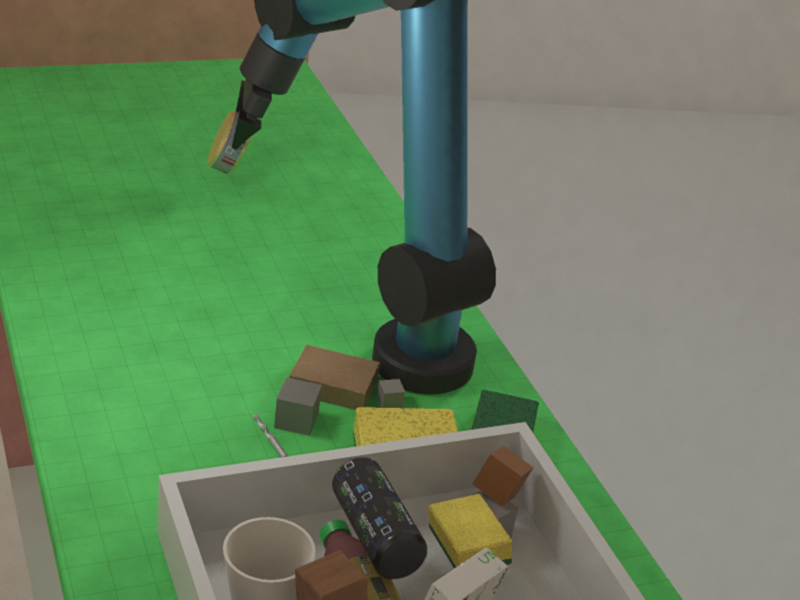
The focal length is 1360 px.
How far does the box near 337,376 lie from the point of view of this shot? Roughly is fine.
1.6 metres
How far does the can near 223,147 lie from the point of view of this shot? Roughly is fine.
1.9 metres
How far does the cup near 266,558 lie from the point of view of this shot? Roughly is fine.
1.3 metres
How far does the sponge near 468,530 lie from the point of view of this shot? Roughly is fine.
1.3 metres
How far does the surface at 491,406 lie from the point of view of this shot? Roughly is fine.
1.6 metres
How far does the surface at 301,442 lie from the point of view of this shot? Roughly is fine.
1.5 metres
